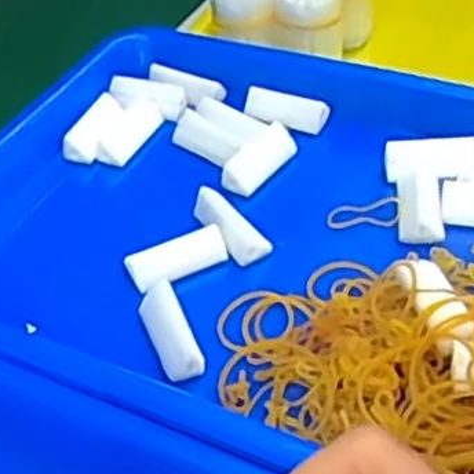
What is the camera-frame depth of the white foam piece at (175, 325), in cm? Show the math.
Edge pixels: (150, 287), (192, 379)
Physical size parallel to the image plane: about 4.3 cm
Size in pixels = sqrt((192 - 150)^2 + (379 - 287)^2) = 101 px
Focal length: about 860 px
Depth = focal length * physical size / size in pixels = 860 * 4.3 / 101 = 36.6 cm
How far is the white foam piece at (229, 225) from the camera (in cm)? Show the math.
Edge pixels: (198, 191), (264, 257)
Physical size parallel to the image plane: about 4.7 cm
Size in pixels = sqrt((264 - 198)^2 + (257 - 191)^2) = 93 px
Depth = focal length * physical size / size in pixels = 860 * 4.7 / 93 = 43.5 cm
